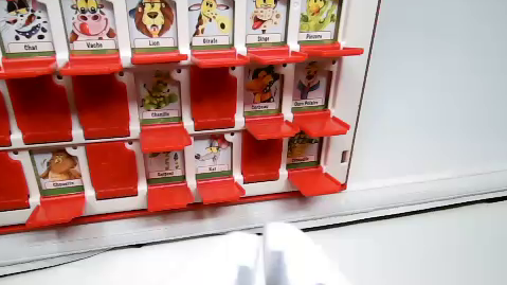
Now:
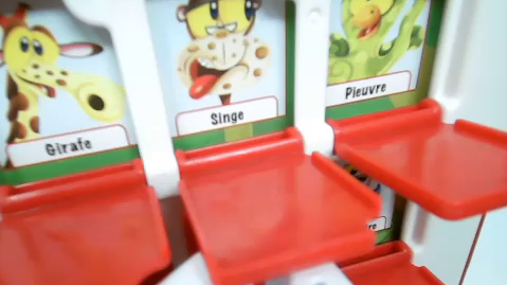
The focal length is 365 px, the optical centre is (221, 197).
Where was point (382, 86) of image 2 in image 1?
[320, 35]
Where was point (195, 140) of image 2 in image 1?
[251, 45]
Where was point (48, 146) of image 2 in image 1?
[204, 39]
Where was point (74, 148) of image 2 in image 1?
[211, 42]
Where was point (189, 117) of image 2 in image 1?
[250, 36]
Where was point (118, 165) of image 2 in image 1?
[225, 49]
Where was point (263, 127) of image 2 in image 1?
[275, 44]
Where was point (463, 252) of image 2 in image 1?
[353, 117]
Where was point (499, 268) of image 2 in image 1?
[383, 149]
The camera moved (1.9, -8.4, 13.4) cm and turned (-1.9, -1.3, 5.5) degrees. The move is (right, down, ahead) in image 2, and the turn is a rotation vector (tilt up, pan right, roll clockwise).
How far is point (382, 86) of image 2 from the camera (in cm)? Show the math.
Match in image 1: (320, 35)
Lens distortion: small
With the camera's turn undone = (320, 35) rotated by (1.9, 1.3, -5.5) degrees = (314, 10)
Disparity in y = 10 - 86 = -76 px
Pixels from centre = 10 - 197 = -187 px
Depth = (focal length × move down - pixels from centre × move ahead) / disparity = (365 × (-8.4) - (-187) × 13.4) / (-76) = (-3066 - (-2505.8)) / (-76) = -560.2 / (-76) = 7.4 cm
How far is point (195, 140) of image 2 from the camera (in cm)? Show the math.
Match in image 1: (251, 45)
Lens distortion: small
With the camera's turn undone = (251, 45) rotated by (1.9, 1.3, -5.5) degrees = (244, 28)
Disparity in y = 28 - 140 = -112 px
Pixels from centre = 28 - 197 = -169 px
Depth = (focal length × move down - pixels from centre × move ahead) / disparity = (365 × (-8.4) - (-169) × 13.4) / (-112) = (-3066 - (-2264.6)) / (-112) = -801.4 / (-112) = 7.2 cm
